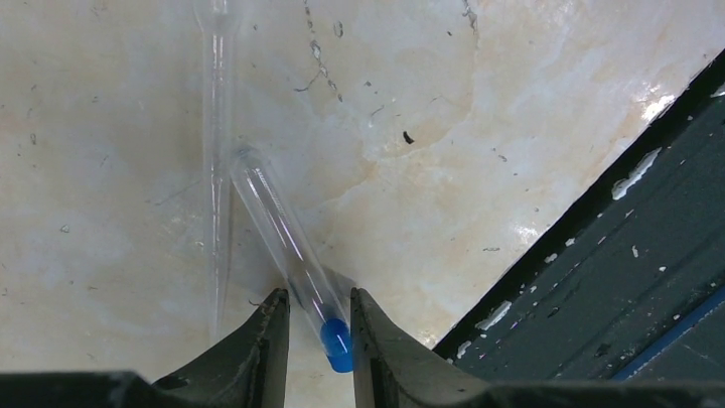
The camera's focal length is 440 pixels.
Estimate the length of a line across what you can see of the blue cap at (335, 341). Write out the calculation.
True size ≈ 2.1 cm
Edges: (331, 318), (342, 372)
Size in pixels = √((342 − 331)² + (372 − 318)²) = 55 px
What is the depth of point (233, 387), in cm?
6.7
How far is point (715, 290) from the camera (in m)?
0.156
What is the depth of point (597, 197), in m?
0.140
